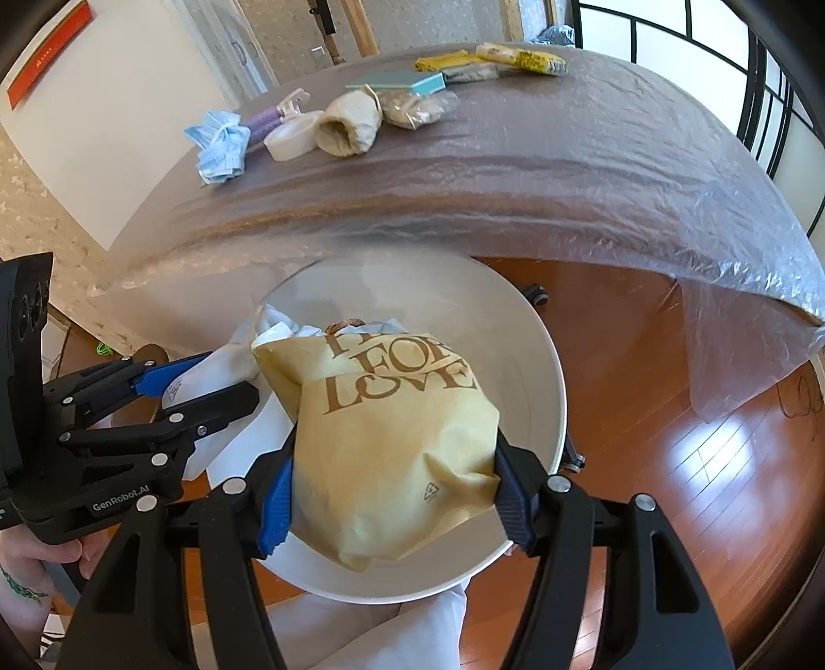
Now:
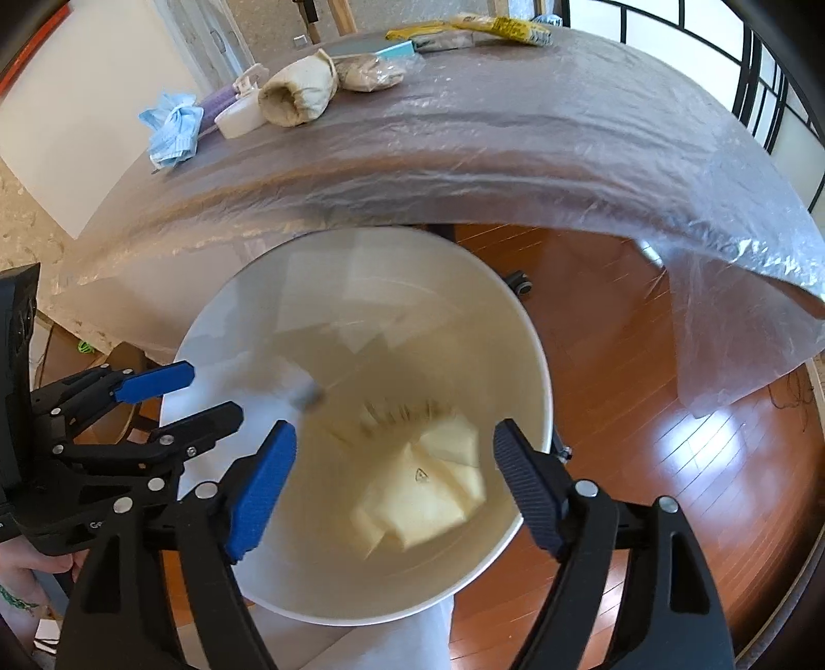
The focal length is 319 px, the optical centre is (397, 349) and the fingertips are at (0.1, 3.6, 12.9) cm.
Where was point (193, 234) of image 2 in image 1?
[260, 250]
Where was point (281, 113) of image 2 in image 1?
[334, 143]
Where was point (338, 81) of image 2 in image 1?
[382, 116]
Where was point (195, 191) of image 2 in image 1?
[255, 210]
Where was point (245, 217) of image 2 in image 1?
[313, 240]
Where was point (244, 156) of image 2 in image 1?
[300, 182]
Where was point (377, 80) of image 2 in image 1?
[419, 119]
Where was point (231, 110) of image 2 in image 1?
[278, 133]
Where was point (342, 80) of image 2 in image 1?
[386, 114]
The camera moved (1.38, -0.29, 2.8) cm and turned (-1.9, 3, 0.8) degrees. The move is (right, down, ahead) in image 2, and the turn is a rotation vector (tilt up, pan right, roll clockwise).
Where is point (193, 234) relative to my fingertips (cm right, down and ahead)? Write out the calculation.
Match in image 1: (260, 250)
Lens distortion: too large to triangulate
Estimated depth: about 12.6 cm
Right of the camera: about -10.1 cm
Down from the camera: about -5.7 cm
Offset = (right, down, depth) - fingertips = (-10.1, -5.7, 12.6) - (0.1, 3.6, 12.9) = (-10.2, -9.3, -0.3) cm
Is that point where the fingertips would close? no
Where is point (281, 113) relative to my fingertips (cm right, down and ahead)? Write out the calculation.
Match in image 1: (334, 143)
Lens distortion: too large to triangulate
Estimated depth: about 12.8 cm
Right of the camera: about -6.2 cm
Down from the camera: about -12.8 cm
Offset = (right, down, depth) - fingertips = (-6.2, -12.8, 12.8) - (0.1, 3.6, 12.9) = (-6.3, -16.4, -0.1) cm
Is that point where the fingertips would close? no
